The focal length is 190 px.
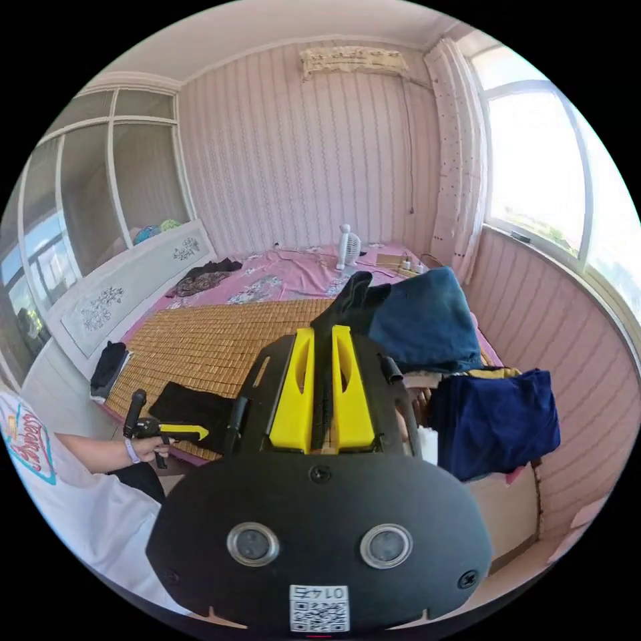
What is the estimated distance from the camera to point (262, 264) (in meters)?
1.794

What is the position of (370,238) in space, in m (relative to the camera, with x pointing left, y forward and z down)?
(-0.569, 2.057, -1.049)

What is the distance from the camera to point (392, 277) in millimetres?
1301

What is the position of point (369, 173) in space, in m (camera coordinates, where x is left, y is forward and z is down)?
(-0.499, 1.561, -1.628)

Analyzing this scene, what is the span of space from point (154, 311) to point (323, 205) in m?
2.045

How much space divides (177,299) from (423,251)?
109.45 inches

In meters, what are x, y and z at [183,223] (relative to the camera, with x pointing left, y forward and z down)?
(1.800, 1.810, -1.334)

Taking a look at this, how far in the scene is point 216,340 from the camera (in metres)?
0.926

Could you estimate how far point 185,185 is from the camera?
1.581 meters

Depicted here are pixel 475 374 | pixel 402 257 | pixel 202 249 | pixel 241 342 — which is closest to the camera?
pixel 475 374

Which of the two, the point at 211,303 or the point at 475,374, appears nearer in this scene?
the point at 475,374

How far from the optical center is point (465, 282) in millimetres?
1509

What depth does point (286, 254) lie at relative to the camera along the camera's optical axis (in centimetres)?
195.6

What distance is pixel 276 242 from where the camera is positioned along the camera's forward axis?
7.189ft

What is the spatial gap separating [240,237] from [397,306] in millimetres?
2358

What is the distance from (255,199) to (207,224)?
77.0 cm

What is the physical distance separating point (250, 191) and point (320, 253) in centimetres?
116.8

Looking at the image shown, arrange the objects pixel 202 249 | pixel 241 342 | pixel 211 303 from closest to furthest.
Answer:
pixel 241 342
pixel 211 303
pixel 202 249

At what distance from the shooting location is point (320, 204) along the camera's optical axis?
1851 mm

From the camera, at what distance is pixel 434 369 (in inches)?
16.94

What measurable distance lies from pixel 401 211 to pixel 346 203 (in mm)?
636

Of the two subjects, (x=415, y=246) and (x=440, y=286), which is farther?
(x=415, y=246)

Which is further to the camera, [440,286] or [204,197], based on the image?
[204,197]
